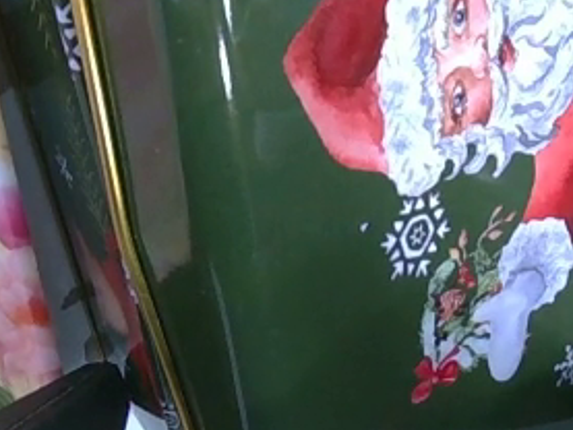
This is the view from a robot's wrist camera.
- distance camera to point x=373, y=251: 102 mm
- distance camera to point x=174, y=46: 84 mm
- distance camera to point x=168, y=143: 91 mm
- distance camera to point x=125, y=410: 151 mm
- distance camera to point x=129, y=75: 93 mm
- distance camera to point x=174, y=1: 82 mm
